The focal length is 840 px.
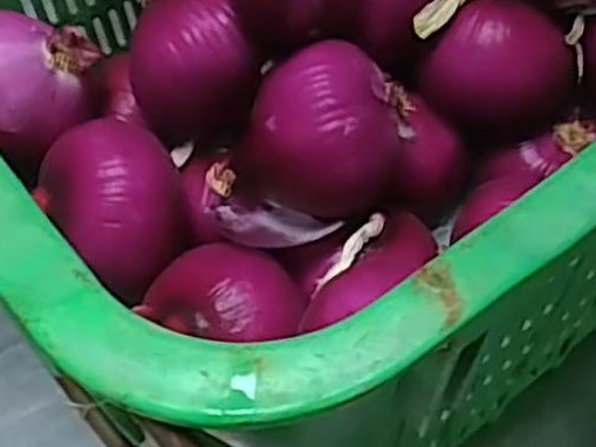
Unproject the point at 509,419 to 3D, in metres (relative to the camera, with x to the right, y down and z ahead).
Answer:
(0.128, 0.119, 0.508)

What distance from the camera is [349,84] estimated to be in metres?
0.45

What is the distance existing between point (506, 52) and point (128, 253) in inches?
9.82

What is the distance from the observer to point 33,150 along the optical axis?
49.9cm

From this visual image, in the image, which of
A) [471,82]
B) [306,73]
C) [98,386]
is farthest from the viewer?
[471,82]

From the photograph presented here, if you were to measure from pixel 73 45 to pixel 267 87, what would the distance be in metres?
0.13

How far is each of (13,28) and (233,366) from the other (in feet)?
1.19

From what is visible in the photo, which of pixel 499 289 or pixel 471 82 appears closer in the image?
pixel 499 289

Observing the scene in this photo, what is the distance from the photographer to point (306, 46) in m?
0.46

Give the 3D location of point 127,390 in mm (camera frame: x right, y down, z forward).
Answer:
(-40, 39, 197)

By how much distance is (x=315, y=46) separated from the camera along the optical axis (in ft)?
1.51

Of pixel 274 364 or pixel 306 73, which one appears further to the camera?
pixel 306 73

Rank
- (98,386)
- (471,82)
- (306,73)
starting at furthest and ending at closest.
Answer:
(471,82) > (306,73) > (98,386)

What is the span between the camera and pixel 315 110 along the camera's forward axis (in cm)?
44.9

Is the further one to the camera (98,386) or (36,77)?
(36,77)

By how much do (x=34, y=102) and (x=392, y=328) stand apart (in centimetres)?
35.1

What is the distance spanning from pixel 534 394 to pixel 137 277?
0.25 meters

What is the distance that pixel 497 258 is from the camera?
21.4 cm

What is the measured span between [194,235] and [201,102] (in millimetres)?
80

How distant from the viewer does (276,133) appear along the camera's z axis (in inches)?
17.88

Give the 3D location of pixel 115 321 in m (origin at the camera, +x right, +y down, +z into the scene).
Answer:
(-0.045, 0.024, 0.207)

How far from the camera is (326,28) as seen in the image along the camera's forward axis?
464 mm

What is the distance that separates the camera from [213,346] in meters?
0.20
